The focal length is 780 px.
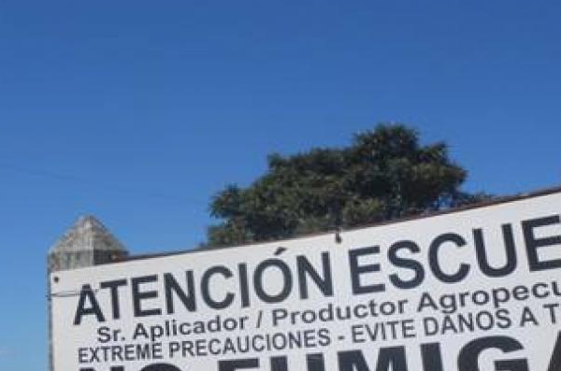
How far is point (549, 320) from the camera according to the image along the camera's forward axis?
2.87m

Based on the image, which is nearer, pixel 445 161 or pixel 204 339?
pixel 204 339

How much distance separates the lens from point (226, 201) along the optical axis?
26.0 meters

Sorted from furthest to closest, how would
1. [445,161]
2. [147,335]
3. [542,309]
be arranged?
[445,161] > [147,335] > [542,309]

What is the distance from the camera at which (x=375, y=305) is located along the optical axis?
311cm

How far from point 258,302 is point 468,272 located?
83cm

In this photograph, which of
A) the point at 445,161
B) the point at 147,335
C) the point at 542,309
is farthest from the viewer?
the point at 445,161

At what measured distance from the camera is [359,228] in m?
3.17

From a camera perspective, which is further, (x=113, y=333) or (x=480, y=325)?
(x=113, y=333)

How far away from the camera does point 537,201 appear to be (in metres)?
2.96

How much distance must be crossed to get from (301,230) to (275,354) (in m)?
20.3

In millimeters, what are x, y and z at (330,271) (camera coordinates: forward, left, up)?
(3191, -192, -345)

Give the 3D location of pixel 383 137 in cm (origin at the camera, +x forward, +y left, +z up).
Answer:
(2608, -325, 153)

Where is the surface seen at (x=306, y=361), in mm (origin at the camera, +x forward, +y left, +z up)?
(3167, -95, -702)

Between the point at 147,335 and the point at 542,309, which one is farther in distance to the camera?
the point at 147,335

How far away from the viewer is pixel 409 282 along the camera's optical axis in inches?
121

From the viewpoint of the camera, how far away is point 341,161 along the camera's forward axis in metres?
25.7

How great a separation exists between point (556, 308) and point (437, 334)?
414mm

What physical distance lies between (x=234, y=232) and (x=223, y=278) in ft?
71.8

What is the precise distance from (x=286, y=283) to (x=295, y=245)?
0.53 feet

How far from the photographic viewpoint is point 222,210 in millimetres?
26007

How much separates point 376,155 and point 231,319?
22965 mm

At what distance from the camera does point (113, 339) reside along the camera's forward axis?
3.50m
